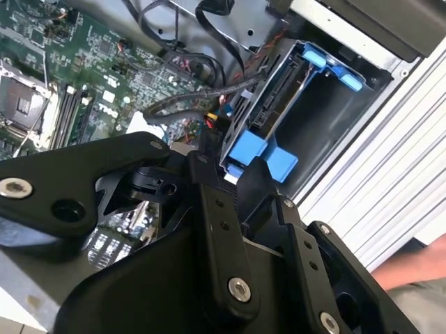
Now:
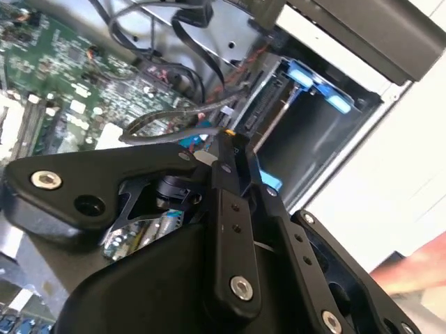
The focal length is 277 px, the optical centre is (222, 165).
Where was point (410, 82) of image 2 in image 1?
[420, 58]
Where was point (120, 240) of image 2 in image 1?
[146, 222]
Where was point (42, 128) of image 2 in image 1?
[78, 117]
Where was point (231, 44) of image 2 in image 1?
[250, 32]
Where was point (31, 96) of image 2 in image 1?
[69, 87]
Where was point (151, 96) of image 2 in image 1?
[175, 85]
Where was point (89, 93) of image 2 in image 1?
[118, 83]
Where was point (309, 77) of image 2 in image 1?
[323, 58]
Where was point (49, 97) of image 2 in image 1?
[83, 88]
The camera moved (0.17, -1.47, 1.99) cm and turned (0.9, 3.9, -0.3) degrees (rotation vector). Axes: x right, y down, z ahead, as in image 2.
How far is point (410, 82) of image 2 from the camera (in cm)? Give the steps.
Match in image 1: (420, 58)
Lens distortion: small
With the camera's turn undone = (420, 58) rotated by (-0.9, -3.9, 0.3) degrees = (392, 68)
Shift in x = 392 − 410 = -18 px
Pixels from centre = 392 − 222 = 170 px
Depth = (focal length × move right − pixels from centre × move ahead) / shift = (277 × 0.17 − 170 × 1.99) / (-18) = (47.09 − 338.3) / (-18) = -291.21 / (-18) = 16.2 cm
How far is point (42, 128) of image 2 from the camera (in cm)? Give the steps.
Match in image 1: (78, 117)
Lens distortion: small
With the camera's turn undone = (78, 117) rotated by (-0.9, -3.9, 0.3) degrees = (54, 119)
Shift in x = 54 − 42 = 12 px
Pixels from centre = 54 − 222 = -168 px
Depth = (focal length × move right − pixels from centre × move ahead) / shift = (277 × 0.17 − (-168) × 1.99) / 12 = (47.09 − (-334.32)) / 12 = 381.41 / 12 = 31.8 cm
